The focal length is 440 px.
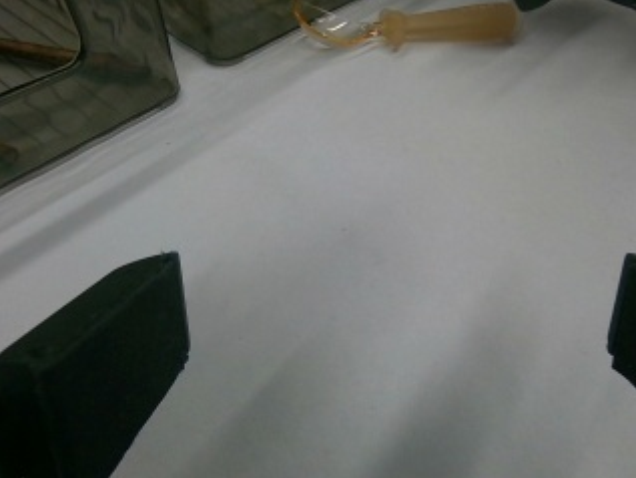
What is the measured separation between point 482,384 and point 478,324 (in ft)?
0.066

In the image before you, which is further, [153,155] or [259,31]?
[259,31]

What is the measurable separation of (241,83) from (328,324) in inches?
5.02

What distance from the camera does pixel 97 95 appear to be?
16.8 cm

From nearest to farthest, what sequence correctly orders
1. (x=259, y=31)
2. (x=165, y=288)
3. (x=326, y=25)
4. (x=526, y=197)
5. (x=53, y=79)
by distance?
(x=165, y=288), (x=53, y=79), (x=526, y=197), (x=259, y=31), (x=326, y=25)

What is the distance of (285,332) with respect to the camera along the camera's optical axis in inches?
5.35

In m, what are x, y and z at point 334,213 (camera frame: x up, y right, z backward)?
(0.009, 0.006, -0.164)

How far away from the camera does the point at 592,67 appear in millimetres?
235

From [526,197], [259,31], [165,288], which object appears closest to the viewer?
[165,288]

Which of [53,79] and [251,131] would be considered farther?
[251,131]

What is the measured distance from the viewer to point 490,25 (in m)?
0.230

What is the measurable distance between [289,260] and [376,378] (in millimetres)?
49

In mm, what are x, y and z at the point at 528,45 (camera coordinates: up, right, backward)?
(114, 124, -245)

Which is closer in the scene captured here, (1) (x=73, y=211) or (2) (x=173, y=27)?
(1) (x=73, y=211)

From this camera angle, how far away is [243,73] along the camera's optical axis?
213 mm

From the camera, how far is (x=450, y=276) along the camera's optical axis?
150mm

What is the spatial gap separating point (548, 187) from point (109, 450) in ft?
0.584

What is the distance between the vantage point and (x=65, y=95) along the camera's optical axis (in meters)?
0.159

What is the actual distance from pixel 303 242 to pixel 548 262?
0.299ft

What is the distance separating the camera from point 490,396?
0.411ft

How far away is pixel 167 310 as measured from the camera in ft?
0.266

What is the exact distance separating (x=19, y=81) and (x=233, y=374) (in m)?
0.159

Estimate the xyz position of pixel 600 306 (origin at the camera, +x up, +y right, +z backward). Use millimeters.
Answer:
(-24, 100, -144)
